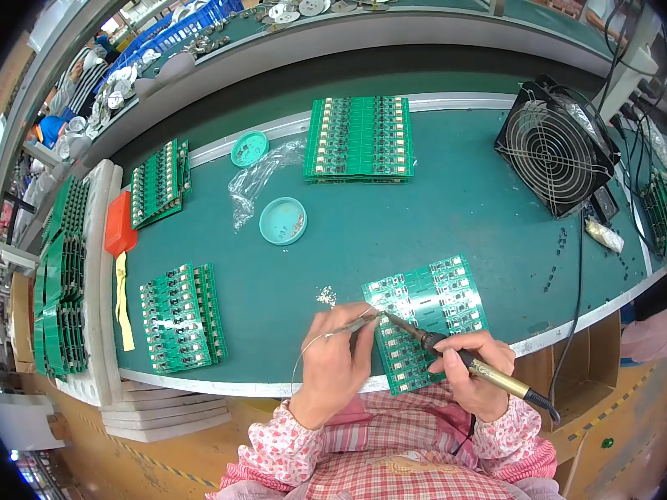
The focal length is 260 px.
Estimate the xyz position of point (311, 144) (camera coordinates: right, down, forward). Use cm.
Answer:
(-3.2, -14.7, 33.5)

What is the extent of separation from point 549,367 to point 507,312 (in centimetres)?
46.6

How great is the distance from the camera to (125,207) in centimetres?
39.9

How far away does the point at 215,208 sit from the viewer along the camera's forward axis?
377 mm

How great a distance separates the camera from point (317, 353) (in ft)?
0.739

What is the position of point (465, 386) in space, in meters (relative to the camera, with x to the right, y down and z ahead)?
(0.117, 0.124, 0.184)

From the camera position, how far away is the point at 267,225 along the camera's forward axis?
1.142 ft

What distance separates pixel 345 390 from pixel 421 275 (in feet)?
0.525

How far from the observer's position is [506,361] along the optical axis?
177 mm

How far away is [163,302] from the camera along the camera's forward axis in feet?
1.046

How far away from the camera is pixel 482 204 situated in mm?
301

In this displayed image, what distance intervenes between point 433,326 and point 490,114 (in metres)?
0.359

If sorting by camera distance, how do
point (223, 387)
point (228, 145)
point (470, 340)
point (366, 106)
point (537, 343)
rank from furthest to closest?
point (228, 145), point (366, 106), point (223, 387), point (537, 343), point (470, 340)

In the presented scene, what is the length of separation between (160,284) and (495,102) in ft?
2.088

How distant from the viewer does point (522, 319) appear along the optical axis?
10.03 inches

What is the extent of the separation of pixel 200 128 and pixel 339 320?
0.469m

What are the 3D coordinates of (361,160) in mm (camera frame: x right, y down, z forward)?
(35, -115, 316)

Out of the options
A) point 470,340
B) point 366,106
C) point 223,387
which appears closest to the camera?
point 470,340

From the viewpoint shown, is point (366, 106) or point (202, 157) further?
point (202, 157)

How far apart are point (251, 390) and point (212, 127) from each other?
466 millimetres

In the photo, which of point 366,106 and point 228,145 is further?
point 228,145

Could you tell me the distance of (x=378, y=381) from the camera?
0.893 feet
